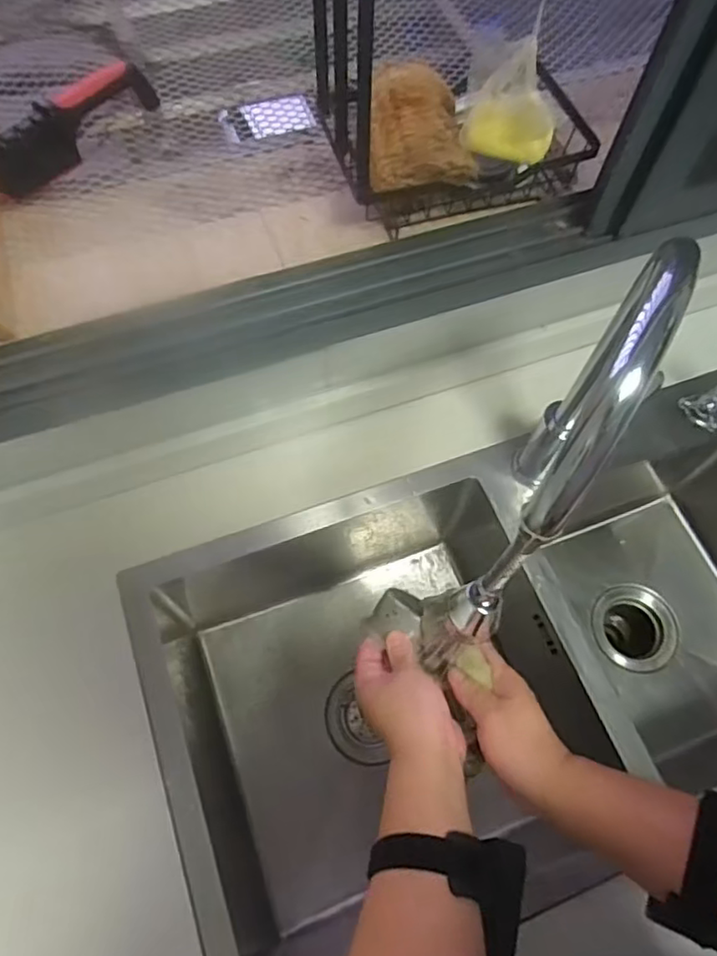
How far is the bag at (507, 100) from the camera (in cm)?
54.7
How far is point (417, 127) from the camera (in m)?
0.57
